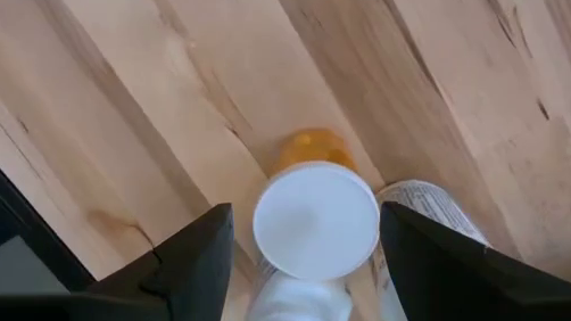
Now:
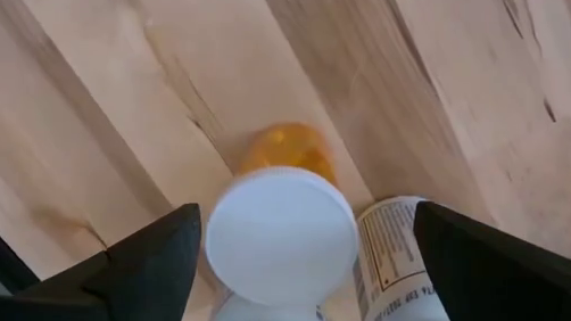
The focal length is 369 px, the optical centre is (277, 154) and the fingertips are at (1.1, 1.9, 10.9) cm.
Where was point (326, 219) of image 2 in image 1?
[353, 204]
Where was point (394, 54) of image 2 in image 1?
[403, 64]
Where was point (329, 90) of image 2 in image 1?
[345, 96]
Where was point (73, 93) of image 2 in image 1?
[127, 110]
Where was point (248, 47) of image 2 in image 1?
[276, 62]
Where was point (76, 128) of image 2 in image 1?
[129, 139]
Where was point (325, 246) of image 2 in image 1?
[353, 224]
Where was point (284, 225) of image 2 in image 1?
[320, 209]
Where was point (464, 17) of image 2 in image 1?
[463, 31]
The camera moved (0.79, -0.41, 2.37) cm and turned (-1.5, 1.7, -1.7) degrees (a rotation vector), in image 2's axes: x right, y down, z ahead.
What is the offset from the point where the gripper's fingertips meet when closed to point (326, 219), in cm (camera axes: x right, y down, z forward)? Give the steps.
Same point in image 1: (353, 204)
Lens distortion: small
Without the rotation = (353, 204) rotated by (1.5, -1.7, 1.7) degrees = (340, 196)
Disparity in y = 196 - 219 = -23 px
Pixels from centre = 196 - 154 = 42 px
Depth = (focal length * move down - pixels from centre * move ahead) / disparity = (369 * (-0.41) - 42 * 2.37) / (-23) = (-151.29 - 99.54) / (-23) = -250.83 / (-23) = 10.9 cm
Right of the camera = (x - centre x) * depth / focal length = (326 - 277) * 10.9 / 369 = 1.4 cm
Down from the camera = (y - centre y) * depth / focal length = (219 - 154) * 10.9 / 369 = 1.9 cm
From the fingertips = (right, down, depth) - fingertips = (1.4, 1.9, 10.9) - (1.1, 1.9, 10.9) = (0.3, 0.0, 0.0) cm
Would the fingertips close on that exact spot? yes
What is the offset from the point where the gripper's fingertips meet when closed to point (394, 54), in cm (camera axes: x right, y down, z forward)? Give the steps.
Same point in image 1: (403, 64)
Lens distortion: small
Without the rotation = (403, 64) rotated by (1.5, -1.7, 1.7) degrees = (394, 58)
Disparity in y = 58 - 54 = 4 px, too small to triangulate
Depth by eye ≈ 14.8 cm
Right of the camera = (x - centre x) * depth / focal length = (394 - 277) * 14.8 / 369 = 4.7 cm
Down from the camera = (y - centre y) * depth / focal length = (54 - 154) * 14.8 / 369 = -4.0 cm
From the fingertips = (right, down, depth) - fingertips = (4.7, -4.0, 14.8) - (1.1, 1.9, 10.9) = (3.6, -5.9, 3.9) cm
Would the fingertips close on that exact spot? no
